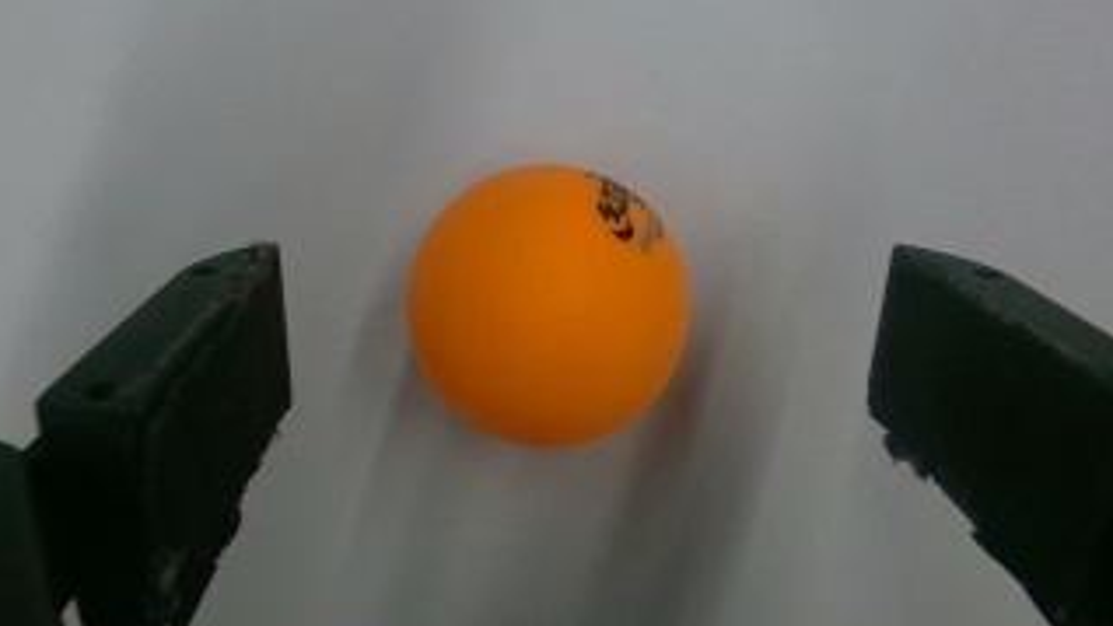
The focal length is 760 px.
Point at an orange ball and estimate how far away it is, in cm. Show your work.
Position in the image: (554, 302)
Opposite edges: (407, 306), (687, 306)
Apparent span = 687 − 407 = 280 px
Physical span ≈ 4.0 cm
Distance from the camera = focal length × physical span / apparent span = 760 × 4.0 / 280 = 10.9 cm
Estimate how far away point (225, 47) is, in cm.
15.3
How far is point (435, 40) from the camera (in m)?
0.15
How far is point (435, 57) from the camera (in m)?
0.15
